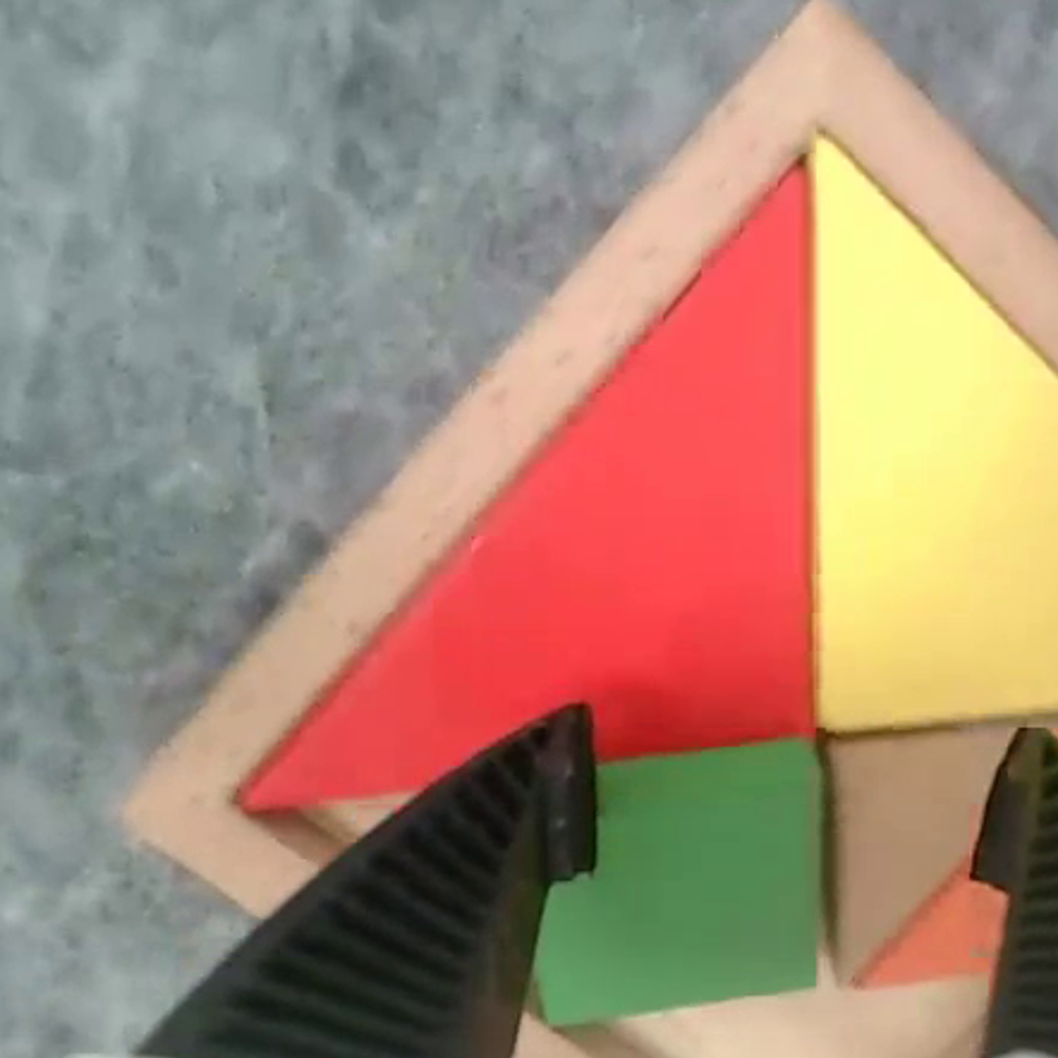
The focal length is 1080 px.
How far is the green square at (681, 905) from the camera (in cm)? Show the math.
Physical size ≈ 3.3 cm
Opposite edges: (662, 758), (695, 1004)
Size in pixels = √((695 − 662)² + (1004 − 758)²) = 248 px
Depth = focal length × physical size / size in pixels = 1080 × 3.3 / 248 = 14.4 cm
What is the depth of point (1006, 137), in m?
0.133
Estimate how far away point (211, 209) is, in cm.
12.6
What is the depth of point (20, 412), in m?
0.129
